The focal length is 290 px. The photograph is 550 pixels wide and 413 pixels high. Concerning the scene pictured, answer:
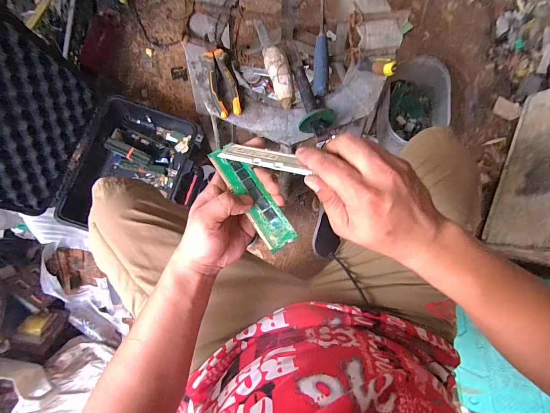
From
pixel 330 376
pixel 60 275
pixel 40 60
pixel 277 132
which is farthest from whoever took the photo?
pixel 60 275

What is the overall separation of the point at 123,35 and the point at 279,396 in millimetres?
1096

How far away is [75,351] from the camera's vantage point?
79.5cm

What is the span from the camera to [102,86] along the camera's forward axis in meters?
0.874

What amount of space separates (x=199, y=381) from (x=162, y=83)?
851 mm

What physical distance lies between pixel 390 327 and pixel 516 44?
112.6 cm

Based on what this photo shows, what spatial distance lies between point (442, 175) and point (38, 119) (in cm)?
84.0

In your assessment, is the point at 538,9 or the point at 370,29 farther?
the point at 538,9

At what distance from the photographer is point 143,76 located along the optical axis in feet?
3.046

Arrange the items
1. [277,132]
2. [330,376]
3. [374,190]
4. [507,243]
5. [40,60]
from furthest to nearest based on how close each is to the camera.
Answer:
[507,243] > [40,60] > [277,132] > [330,376] > [374,190]

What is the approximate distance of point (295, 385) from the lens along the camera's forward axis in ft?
0.878

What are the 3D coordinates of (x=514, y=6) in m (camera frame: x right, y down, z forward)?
(0.791, -0.660, 0.964)

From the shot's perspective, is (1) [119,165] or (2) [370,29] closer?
(2) [370,29]

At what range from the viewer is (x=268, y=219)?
293 millimetres

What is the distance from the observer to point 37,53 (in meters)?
0.641

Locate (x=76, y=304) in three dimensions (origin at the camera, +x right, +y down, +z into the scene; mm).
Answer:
(-564, 279, 830)

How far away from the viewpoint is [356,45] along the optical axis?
54.7cm

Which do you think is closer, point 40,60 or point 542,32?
point 40,60

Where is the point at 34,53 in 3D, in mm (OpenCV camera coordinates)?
(-523, -332, 636)

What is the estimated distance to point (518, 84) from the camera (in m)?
0.957

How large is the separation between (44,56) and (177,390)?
2.477ft

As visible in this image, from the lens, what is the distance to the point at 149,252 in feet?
1.319

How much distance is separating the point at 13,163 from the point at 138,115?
347mm
